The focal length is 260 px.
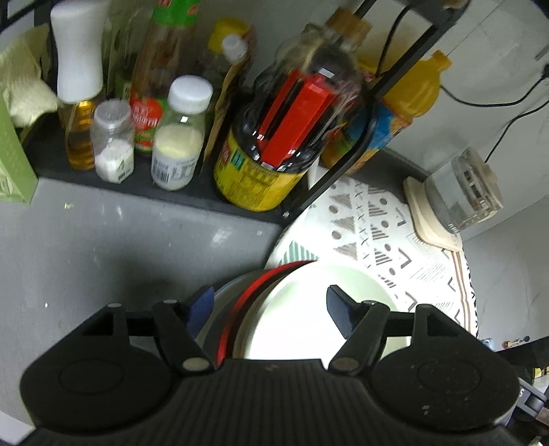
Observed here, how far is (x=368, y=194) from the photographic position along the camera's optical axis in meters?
0.440

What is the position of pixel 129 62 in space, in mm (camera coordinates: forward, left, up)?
(219, 167, 196)

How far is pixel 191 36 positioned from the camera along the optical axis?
0.173m

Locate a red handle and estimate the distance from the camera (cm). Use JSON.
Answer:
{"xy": [285, 137], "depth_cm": 20.7}

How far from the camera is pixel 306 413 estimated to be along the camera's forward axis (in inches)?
1.69

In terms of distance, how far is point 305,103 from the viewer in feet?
0.577

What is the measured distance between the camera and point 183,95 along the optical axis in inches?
7.14

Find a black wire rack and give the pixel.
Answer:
(347, 165)

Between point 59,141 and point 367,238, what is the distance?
477 millimetres

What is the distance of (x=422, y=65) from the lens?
0.249 meters

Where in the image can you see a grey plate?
(214,323)

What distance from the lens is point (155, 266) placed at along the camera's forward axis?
0.249 meters

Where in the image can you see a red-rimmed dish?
(237, 319)

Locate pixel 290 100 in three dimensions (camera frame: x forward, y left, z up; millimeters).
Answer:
(188, -16, 103)

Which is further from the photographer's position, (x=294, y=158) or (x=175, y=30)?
(x=294, y=158)

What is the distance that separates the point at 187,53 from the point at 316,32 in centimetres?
11.7

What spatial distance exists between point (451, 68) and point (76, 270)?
60.2 cm

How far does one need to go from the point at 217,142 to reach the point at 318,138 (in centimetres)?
14.1

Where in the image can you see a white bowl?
(319, 309)

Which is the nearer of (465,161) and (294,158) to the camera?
(294,158)

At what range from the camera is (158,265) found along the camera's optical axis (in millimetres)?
250

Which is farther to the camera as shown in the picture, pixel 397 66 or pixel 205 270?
pixel 205 270
